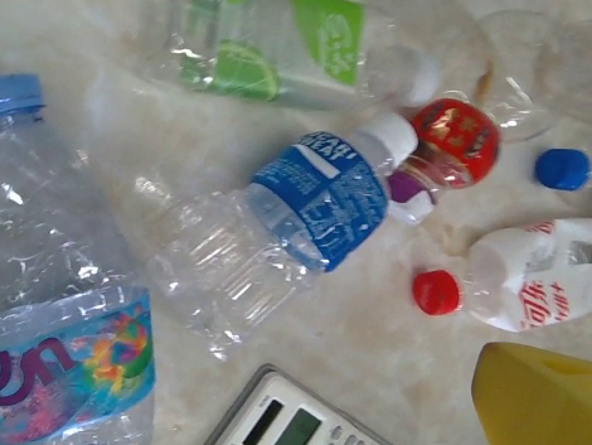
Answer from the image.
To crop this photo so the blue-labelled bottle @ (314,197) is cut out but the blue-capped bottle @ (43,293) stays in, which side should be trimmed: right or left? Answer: Right
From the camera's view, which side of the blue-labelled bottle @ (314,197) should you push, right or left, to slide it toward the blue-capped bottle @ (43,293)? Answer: Right
